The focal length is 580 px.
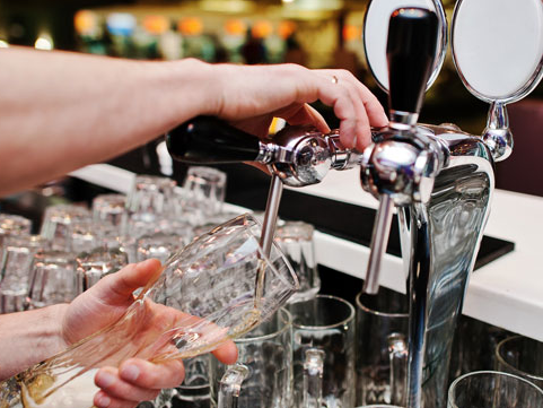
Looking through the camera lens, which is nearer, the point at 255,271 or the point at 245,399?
the point at 255,271

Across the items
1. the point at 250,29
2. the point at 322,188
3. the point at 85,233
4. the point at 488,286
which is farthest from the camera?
the point at 250,29

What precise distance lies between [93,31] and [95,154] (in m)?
18.7

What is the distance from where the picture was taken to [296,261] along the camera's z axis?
37.6 inches

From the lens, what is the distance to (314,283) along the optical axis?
0.98m

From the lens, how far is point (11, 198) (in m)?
2.10

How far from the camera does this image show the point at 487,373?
25.9 inches

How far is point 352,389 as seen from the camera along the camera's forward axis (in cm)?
83

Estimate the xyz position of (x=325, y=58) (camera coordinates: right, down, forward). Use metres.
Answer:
(1.37, -3.69, 14.53)

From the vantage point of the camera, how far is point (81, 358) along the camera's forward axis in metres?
0.66

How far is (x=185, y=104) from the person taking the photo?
0.50 m

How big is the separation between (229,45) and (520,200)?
18602 mm

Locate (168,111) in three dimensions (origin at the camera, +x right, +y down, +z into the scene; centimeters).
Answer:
(-9, -8, 49)

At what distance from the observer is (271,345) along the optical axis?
0.71 m

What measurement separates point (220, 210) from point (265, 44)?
1786 cm

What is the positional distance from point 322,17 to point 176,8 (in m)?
4.72

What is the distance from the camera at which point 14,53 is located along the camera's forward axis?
46 centimetres

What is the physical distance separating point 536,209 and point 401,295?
1.74 ft

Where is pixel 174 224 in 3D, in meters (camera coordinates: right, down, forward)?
(-0.19, 0.04, 1.14)

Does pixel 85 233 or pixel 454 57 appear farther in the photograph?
pixel 85 233

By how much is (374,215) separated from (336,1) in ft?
52.6

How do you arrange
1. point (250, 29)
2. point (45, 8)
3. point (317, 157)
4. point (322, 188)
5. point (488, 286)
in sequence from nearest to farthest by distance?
point (317, 157) → point (488, 286) → point (322, 188) → point (45, 8) → point (250, 29)

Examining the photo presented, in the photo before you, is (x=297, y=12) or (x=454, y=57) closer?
(x=454, y=57)
